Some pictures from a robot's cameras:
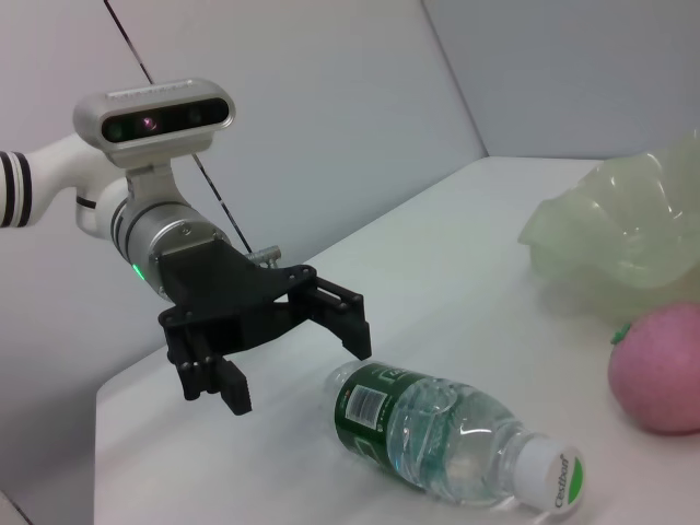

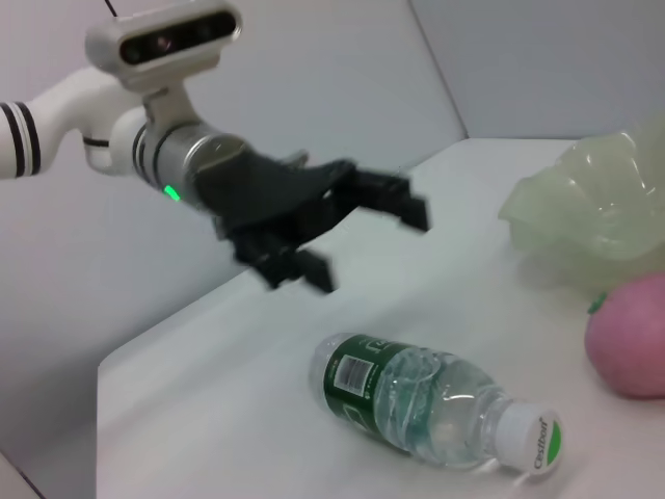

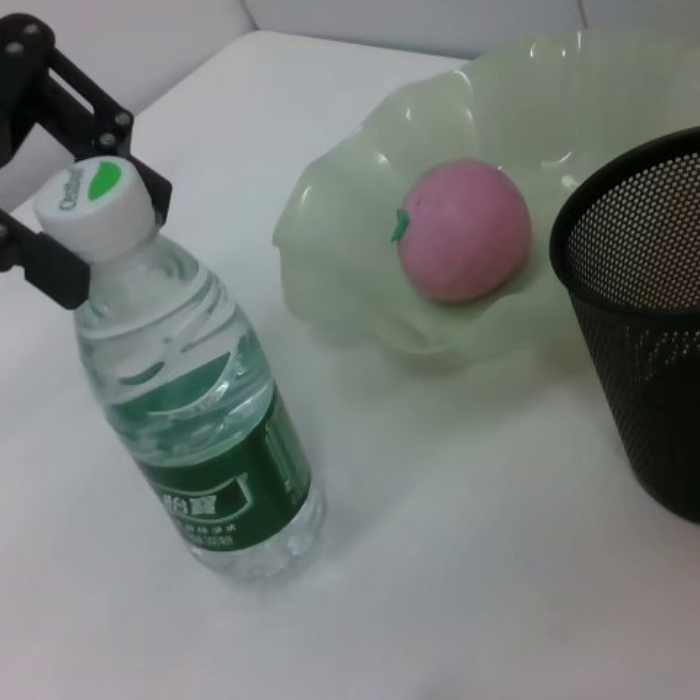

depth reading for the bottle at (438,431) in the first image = 342 mm.
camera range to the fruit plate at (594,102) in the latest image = 441 mm.
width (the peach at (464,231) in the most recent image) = 56 mm.
